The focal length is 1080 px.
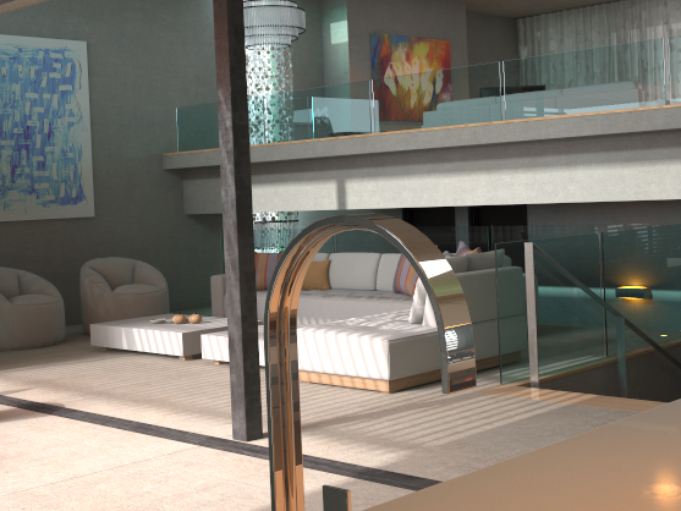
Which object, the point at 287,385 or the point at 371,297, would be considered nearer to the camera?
the point at 287,385

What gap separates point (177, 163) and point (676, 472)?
39.0 ft

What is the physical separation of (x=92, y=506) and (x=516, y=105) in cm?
607

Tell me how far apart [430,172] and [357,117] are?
1.10m

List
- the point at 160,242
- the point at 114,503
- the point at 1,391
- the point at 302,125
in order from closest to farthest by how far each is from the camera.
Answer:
the point at 114,503 → the point at 1,391 → the point at 302,125 → the point at 160,242

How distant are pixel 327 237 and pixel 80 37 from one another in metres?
12.2

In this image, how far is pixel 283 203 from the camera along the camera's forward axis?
12.4m

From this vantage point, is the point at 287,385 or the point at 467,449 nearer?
the point at 287,385

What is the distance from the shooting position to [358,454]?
225 inches

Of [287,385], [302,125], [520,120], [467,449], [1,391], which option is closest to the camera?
[287,385]

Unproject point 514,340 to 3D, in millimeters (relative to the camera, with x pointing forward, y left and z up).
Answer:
(7590, -1222, -595)

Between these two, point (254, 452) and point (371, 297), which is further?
point (371, 297)

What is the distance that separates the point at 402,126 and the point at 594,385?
3785mm

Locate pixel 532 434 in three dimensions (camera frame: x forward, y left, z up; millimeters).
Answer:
(5945, -1055, -981)

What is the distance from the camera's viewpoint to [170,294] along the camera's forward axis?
1356 centimetres

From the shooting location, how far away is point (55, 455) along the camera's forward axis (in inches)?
242

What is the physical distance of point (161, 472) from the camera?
5.63m

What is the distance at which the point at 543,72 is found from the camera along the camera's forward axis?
960 cm

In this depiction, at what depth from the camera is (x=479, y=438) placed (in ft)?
19.4

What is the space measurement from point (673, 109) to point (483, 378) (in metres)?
2.72

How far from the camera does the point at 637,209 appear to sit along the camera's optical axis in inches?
433

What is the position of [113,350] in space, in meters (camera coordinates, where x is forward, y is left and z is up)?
(10.27, 2.13, -0.88)

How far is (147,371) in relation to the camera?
890 centimetres
